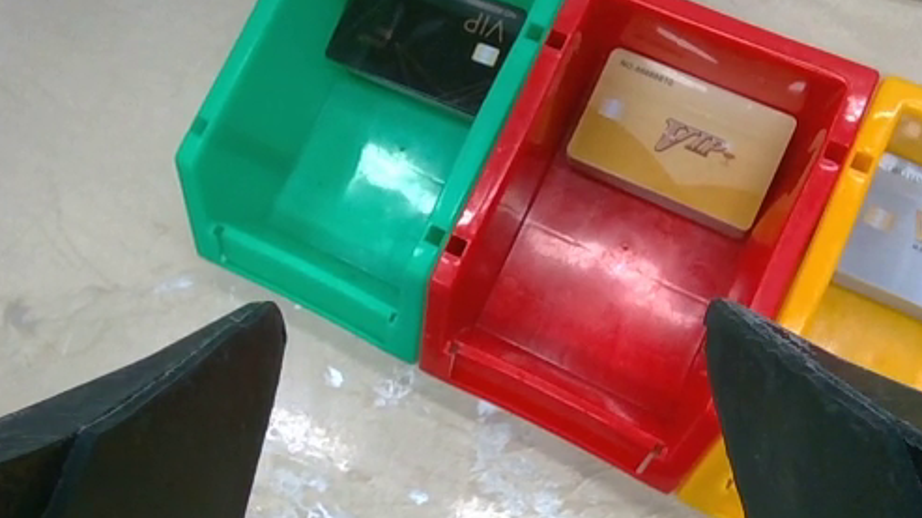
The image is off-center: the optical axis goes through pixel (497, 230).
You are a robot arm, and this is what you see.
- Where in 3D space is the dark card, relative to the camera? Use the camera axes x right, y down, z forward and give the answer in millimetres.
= (-33, -91, 345)
